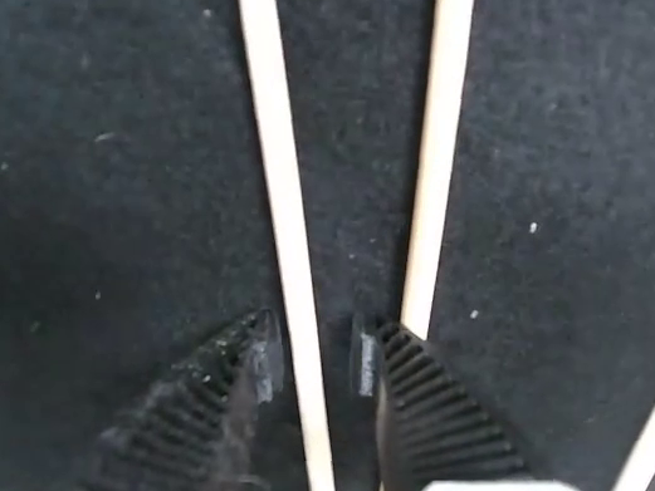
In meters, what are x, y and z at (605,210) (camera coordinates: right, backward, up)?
(0.054, -0.113, 0.007)

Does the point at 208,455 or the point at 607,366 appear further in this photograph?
the point at 607,366

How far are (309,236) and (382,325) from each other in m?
0.025

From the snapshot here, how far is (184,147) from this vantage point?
106 mm

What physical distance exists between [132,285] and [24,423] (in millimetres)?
47

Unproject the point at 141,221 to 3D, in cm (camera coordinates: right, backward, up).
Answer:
(-3.7, -11.2, 0.5)

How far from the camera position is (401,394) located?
0.100 metres

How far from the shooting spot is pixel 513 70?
102 millimetres

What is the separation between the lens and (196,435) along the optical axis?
0.301 feet

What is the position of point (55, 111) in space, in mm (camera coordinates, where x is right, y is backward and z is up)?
(-49, -103, 24)

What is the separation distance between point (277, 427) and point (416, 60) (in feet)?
0.287

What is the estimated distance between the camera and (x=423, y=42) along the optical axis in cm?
9.9

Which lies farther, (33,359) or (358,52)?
(33,359)

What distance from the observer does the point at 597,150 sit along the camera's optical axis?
0.108m

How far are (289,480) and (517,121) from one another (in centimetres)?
9.9

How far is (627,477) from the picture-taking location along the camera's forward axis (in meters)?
0.141

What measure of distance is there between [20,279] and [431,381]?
0.085 m

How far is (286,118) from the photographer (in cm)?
10.4

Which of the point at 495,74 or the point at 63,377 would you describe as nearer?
the point at 495,74

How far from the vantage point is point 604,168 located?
0.109 metres

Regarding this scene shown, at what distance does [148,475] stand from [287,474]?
0.207 feet
